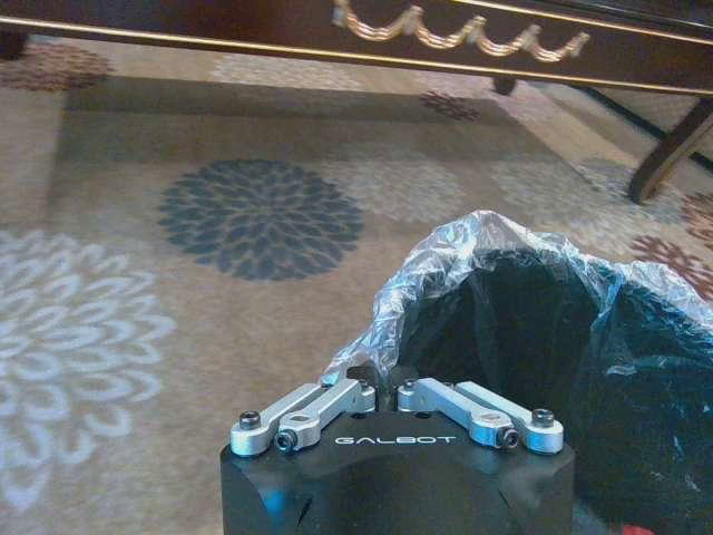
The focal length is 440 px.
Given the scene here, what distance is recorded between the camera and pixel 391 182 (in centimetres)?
101.5

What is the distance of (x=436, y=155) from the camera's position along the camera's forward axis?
1162 millimetres

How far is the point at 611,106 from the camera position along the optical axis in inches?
71.10

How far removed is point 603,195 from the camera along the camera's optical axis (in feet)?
3.949

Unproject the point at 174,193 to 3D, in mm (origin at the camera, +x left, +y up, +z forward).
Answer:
(346, 150, 821)

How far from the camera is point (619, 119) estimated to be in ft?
5.724

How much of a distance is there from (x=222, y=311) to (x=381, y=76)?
1177mm

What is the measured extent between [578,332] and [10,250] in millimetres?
757

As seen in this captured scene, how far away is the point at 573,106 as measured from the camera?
1.741 meters

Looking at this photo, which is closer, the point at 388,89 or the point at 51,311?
the point at 51,311

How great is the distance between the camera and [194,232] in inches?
29.76

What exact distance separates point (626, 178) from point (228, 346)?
4.202ft

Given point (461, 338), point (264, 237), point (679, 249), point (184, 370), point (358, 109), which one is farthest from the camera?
point (358, 109)

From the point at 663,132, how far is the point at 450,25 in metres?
1.427

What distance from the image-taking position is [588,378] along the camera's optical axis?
0.255 m

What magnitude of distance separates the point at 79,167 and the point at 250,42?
0.464 meters

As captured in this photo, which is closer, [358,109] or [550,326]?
[550,326]

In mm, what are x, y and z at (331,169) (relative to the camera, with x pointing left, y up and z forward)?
(62, 235, 1000)

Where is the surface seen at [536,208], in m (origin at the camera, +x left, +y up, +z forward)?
(-0.434, 0.158, 1.071)

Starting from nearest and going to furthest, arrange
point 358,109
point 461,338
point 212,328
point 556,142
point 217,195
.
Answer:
point 461,338 < point 212,328 < point 217,195 < point 358,109 < point 556,142

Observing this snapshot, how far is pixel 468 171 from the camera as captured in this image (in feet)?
3.732

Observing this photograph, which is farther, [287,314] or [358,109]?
[358,109]

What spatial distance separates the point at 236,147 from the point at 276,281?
0.423 metres
